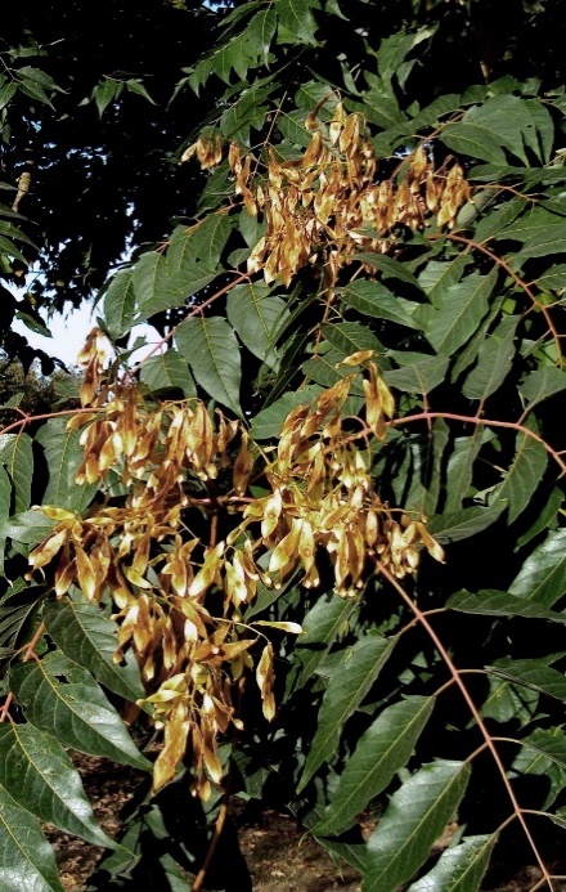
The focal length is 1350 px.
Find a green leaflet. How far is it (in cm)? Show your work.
Position in the image: (345, 696)
Edges: (297, 792), (377, 636)
Apparent size = √((377 − 297)² + (792 − 636)²) = 175 px
Actual size ≈ 10.7 cm
Depth = focal length × actual size ÷ apparent size = 1350 × 10.7 ÷ 175 = 82.5 cm
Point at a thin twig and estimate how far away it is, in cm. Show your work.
Position in the image: (472, 711)
Edges: (377, 561), (552, 888)
Apparent size = √((552 − 377)² + (888 − 561)²) = 371 px
Actual size ≈ 22.9 cm
Depth = focal length × actual size ÷ apparent size = 1350 × 22.9 ÷ 371 = 83.3 cm
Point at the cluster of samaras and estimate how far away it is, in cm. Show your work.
Position in the image: (227, 572)
Edges: (118, 657), (365, 352)
Apparent size = √((365 − 118)² + (657 − 352)²) = 392 px
Actual size ≈ 23.4 cm
Depth = focal length × actual size ÷ apparent size = 1350 × 23.4 ÷ 392 = 80.6 cm
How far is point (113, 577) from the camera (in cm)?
80.4
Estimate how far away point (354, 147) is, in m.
1.035
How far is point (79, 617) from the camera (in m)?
0.856
